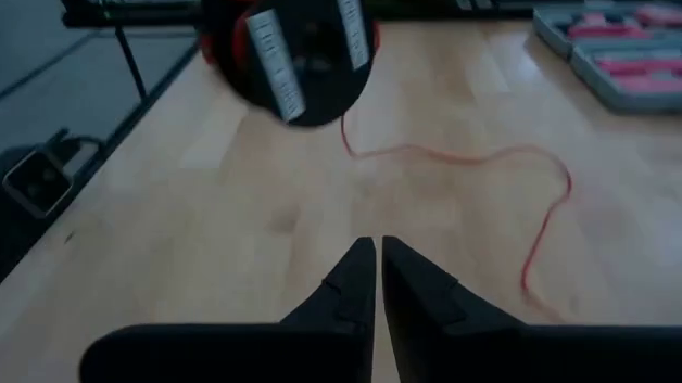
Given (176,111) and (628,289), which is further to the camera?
(176,111)

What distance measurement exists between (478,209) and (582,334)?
25.6 cm

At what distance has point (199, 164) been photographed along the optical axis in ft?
1.086

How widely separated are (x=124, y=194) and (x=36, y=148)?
0.069 meters

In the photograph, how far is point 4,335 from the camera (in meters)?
0.220

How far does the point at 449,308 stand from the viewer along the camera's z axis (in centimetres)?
6.3

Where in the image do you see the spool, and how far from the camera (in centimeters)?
[304,55], 12.9 centimeters

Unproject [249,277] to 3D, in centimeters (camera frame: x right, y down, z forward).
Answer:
(-6.3, 5.9, 24.2)

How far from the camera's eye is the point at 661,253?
0.240m

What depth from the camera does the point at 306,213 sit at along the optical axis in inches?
11.08

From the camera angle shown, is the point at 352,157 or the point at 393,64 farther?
the point at 393,64

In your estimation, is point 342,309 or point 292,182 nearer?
point 342,309

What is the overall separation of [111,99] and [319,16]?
7.442 feet

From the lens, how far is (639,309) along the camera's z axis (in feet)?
0.697

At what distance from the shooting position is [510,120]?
358 mm

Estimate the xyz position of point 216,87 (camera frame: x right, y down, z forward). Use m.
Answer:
(-0.153, -0.128, 0.435)

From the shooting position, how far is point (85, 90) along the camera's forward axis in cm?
202.6
